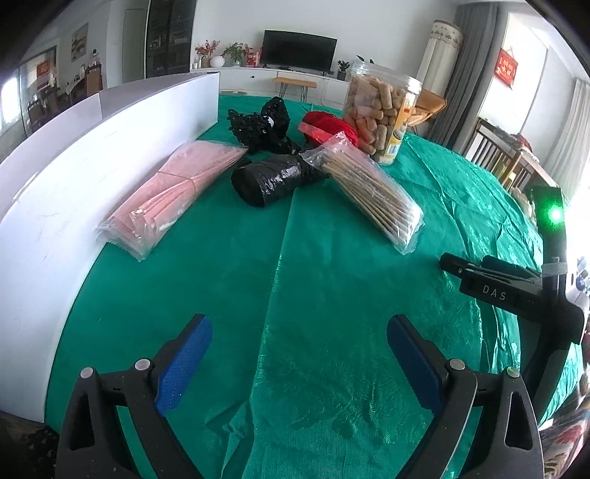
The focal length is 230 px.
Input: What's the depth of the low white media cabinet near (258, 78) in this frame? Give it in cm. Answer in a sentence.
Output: The range from the camera to the low white media cabinet near (258, 78) is 206.9 cm.
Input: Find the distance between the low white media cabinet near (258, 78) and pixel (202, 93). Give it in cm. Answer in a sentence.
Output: The 3D distance between the low white media cabinet near (258, 78) and pixel (202, 93) comes to 259.9 cm.
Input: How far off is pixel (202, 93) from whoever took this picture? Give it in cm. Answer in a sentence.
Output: From the viewpoint of this photo, pixel (202, 93) is 25.2 cm away.
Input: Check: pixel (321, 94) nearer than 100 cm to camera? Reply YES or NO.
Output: NO.
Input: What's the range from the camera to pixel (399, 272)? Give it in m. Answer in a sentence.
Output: In this image, the depth of pixel (399, 272) is roughly 0.184 m.
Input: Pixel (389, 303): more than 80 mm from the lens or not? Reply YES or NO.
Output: YES.
